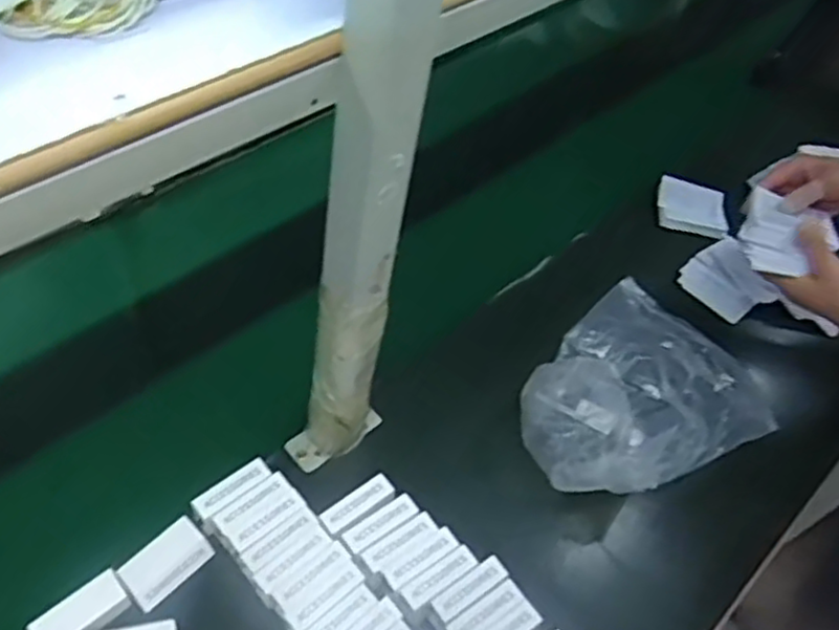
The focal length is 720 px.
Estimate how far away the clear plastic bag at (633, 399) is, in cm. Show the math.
Edge pixels: (705, 335), (559, 491)
Real span ~ 22.7 cm
Apparent span = sqrt((705 - 559)**2 + (491 - 335)**2) = 214 px
Distance from the camera = focal length * real span / apparent span = 720 * 22.7 / 214 = 76.4 cm
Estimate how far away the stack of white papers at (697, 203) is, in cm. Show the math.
Edge pixels: (656, 200), (725, 214)
Real span ~ 9.8 cm
Apparent span = sqrt((725 - 656)**2 + (214 - 200)**2) = 70 px
Distance from the camera = focal length * real span / apparent span = 720 * 9.8 / 70 = 100.8 cm
